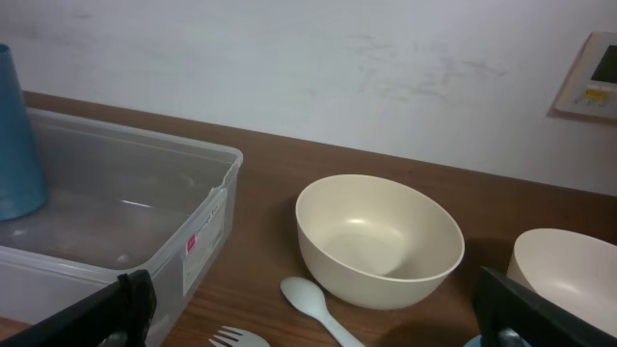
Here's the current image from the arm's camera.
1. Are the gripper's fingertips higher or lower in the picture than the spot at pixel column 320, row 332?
Higher
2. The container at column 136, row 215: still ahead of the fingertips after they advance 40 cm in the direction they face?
No
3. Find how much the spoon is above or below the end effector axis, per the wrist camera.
Down 15.4 cm
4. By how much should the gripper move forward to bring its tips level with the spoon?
14.8 cm
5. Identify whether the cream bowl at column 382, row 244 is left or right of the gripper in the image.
Right
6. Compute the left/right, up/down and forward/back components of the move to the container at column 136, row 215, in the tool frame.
Left 20.2 cm, down 12.8 cm and forward 24.1 cm
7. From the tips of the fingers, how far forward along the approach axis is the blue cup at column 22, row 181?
22.3 cm
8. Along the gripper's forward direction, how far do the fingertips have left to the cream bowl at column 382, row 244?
23.5 cm
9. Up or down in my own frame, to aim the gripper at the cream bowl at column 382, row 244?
Down
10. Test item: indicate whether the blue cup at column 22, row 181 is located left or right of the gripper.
Left
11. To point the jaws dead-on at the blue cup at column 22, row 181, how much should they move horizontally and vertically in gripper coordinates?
Left 30.4 cm and down 7.5 cm
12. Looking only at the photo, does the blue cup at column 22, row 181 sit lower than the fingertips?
No
